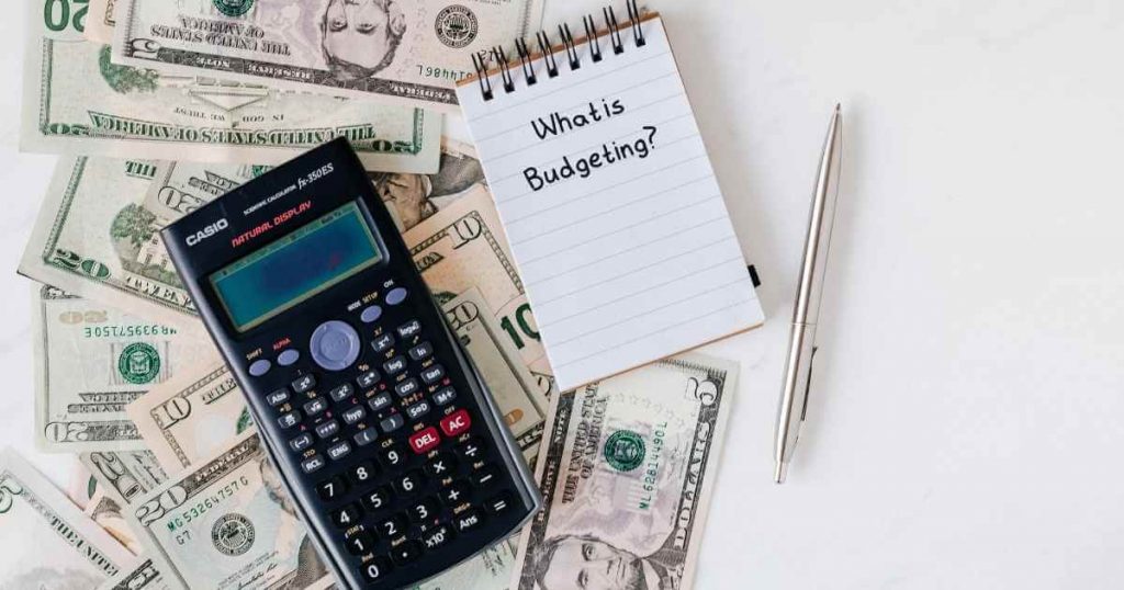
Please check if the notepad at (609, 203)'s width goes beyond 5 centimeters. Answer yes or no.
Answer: Yes.
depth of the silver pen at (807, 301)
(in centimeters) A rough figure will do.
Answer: 59
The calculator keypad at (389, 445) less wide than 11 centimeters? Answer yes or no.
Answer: Yes.
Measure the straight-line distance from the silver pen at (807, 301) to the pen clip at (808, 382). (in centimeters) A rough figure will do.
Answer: 3
